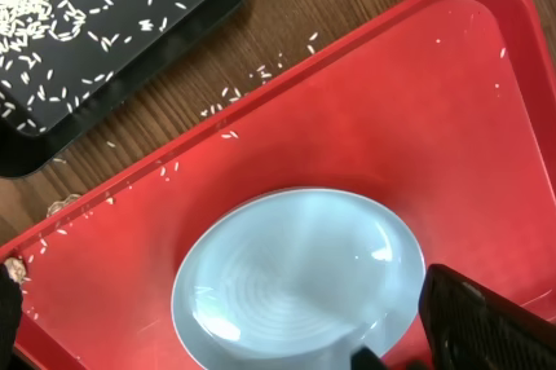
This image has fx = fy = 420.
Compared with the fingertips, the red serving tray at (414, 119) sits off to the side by 13 cm right.
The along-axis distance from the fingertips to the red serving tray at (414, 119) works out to 18 cm.
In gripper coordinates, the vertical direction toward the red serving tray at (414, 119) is down.
